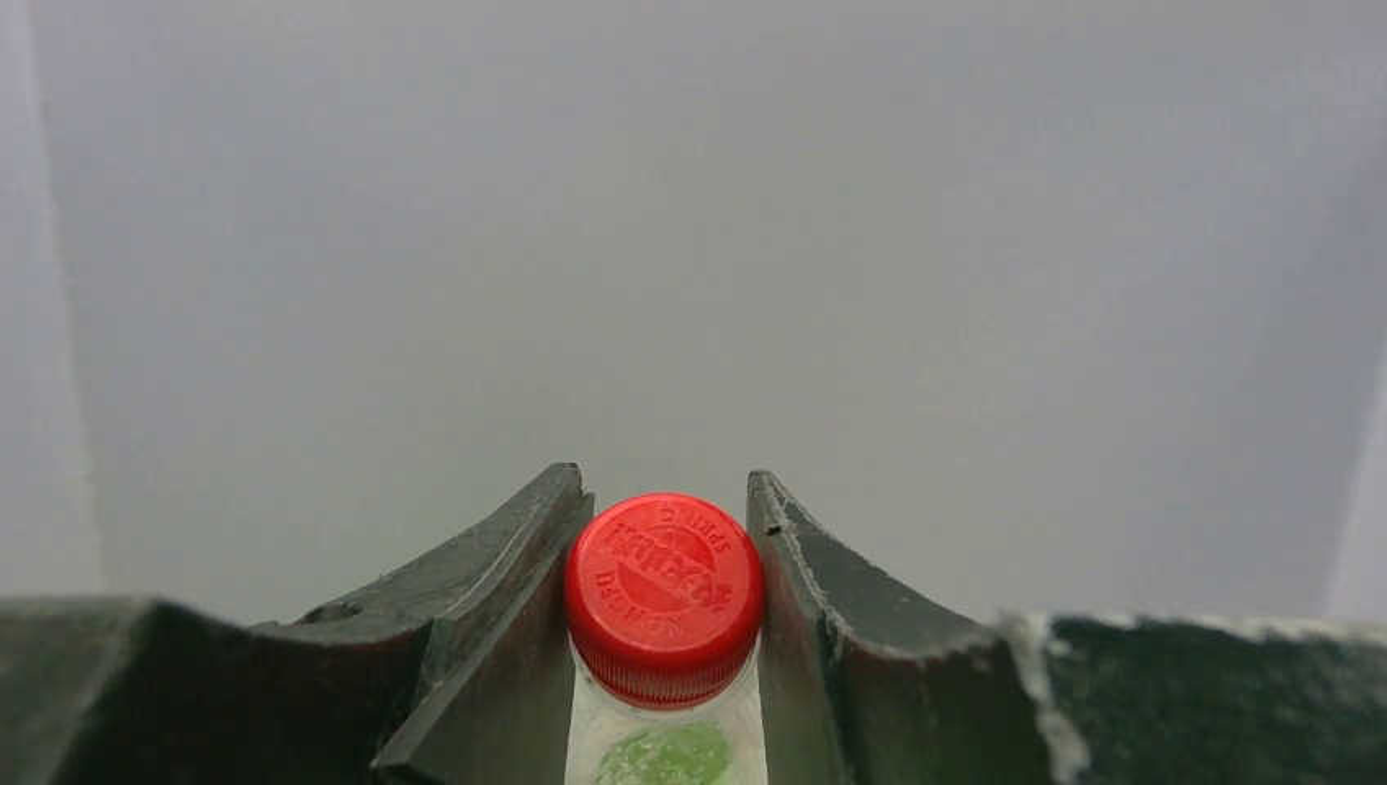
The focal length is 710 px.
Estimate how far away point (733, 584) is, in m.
0.102
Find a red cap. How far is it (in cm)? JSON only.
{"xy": [661, 576], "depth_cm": 10.2}
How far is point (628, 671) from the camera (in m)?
0.097
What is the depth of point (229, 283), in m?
0.460
